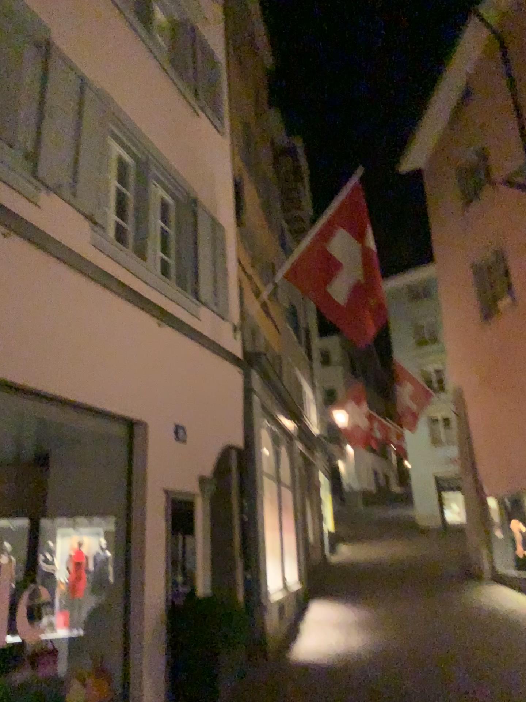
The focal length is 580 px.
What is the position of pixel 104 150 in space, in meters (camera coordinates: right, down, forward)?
(-1.32, -1.62, 4.89)

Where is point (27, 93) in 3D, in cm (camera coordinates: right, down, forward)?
(-167, -178, 416)

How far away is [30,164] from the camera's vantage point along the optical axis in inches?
160

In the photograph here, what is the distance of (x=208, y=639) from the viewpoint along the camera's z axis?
4539 millimetres

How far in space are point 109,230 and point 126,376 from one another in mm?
1215

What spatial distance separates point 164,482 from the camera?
4.93 metres

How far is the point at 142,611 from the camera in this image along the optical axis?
4469 millimetres

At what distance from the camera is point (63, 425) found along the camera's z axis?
168 inches

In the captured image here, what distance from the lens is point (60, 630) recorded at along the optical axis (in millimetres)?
3951

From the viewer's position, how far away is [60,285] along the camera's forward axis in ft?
13.6

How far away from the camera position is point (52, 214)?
165 inches

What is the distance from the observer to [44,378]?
387 centimetres

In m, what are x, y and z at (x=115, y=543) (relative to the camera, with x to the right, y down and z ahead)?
(-1.18, 1.61, 4.70)

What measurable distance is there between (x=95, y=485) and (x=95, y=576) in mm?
680
